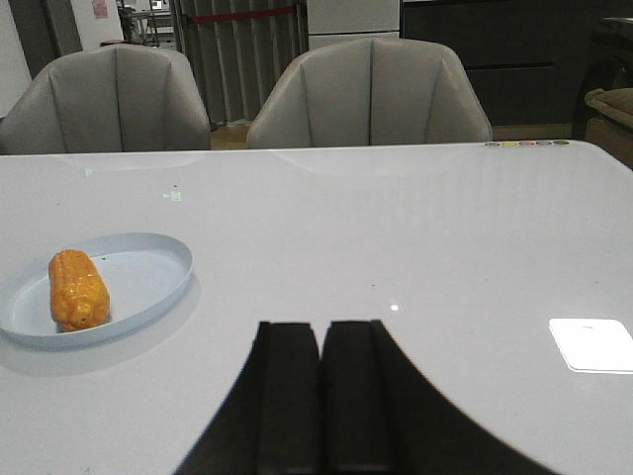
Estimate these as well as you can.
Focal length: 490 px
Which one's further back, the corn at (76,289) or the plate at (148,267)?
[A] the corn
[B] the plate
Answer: B
